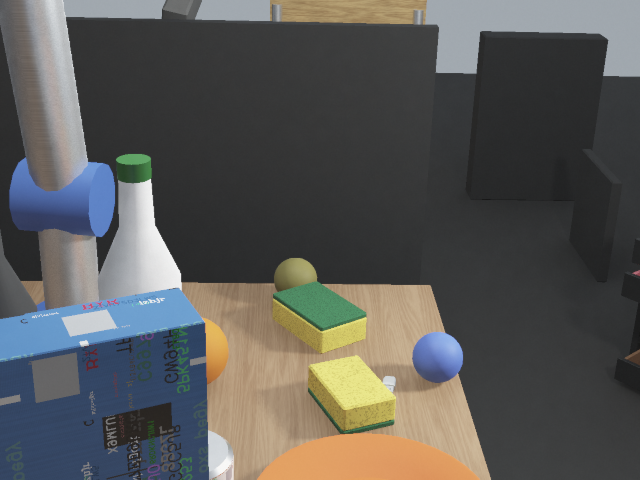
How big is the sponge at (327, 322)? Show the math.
Physical span ≈ 11.7 cm
Endpoints: (280, 291), (356, 341)
Span in the image = √((356 - 280)² + (341 - 291)²) = 91 px
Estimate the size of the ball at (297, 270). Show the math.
Physical span ≈ 5.0 cm
Endpoints: (274, 277), (312, 267)
Span in the image = √((312 - 274)² + (277 - 267)²) = 39 px
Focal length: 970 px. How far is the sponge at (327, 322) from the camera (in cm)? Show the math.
Distance = focal length × physical span / span in the image = 970 × 11.7 / 91 = 124.7 cm
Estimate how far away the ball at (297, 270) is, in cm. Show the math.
Distance = focal length × physical span / span in the image = 970 × 5.0 / 39 = 124.4 cm
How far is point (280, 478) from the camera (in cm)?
89.7
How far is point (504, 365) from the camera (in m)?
2.49
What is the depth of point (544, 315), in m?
2.75
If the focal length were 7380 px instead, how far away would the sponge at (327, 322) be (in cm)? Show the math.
Distance = focal length × physical span / span in the image = 7380 × 11.7 / 91 = 948.9 cm
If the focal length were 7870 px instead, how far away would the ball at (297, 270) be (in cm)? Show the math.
Distance = focal length × physical span / span in the image = 7870 × 5.0 / 39 = 1009.0 cm
